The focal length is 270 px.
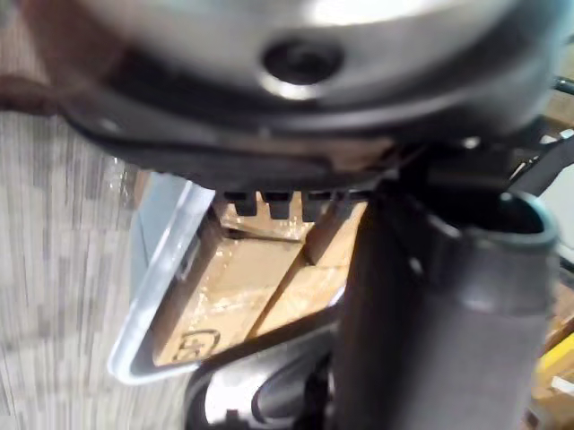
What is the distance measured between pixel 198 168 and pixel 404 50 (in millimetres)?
50

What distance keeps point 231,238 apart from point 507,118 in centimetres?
30.0

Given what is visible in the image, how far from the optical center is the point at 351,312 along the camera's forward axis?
0.207ft

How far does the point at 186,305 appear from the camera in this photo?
0.37 metres

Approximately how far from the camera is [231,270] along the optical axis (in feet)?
1.19

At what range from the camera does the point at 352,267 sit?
67 mm

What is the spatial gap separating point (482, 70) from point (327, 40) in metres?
0.02

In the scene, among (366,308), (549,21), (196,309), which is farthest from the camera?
(196,309)

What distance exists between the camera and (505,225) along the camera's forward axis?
0.150ft

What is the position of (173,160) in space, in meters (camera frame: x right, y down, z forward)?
(-0.028, -0.016, 0.061)

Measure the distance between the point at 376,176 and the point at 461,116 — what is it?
0.068 ft

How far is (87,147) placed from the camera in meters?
0.68

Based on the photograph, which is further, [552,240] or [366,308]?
[366,308]

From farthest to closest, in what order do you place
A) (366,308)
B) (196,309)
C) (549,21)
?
1. (196,309)
2. (366,308)
3. (549,21)

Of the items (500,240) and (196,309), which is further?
(196,309)

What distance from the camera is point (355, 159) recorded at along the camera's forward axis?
0.06m

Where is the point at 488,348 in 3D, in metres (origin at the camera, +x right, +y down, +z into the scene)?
(0.029, 0.018, 0.040)

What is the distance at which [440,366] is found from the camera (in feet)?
0.14

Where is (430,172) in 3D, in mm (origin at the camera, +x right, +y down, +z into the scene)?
(23, -10, 48)

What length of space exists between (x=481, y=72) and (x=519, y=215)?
0.94 inches

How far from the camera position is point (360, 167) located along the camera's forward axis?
59 millimetres

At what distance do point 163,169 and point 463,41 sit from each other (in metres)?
0.07
